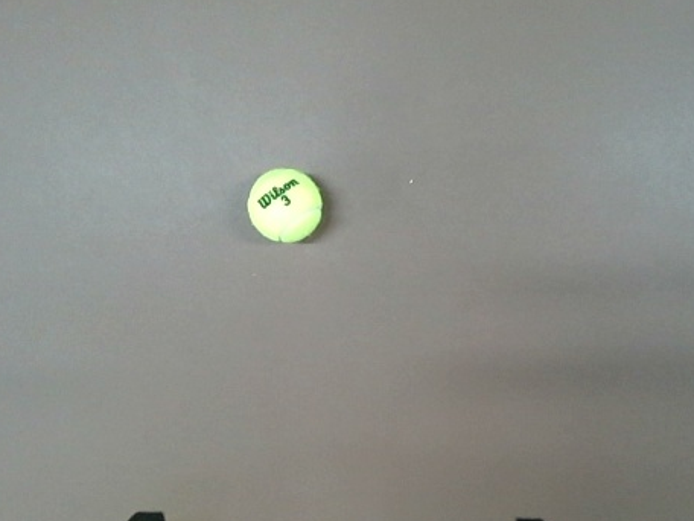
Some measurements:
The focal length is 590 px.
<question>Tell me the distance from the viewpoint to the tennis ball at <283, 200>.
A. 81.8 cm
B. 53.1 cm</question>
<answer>B</answer>
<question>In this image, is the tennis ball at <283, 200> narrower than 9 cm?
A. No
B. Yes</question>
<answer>B</answer>
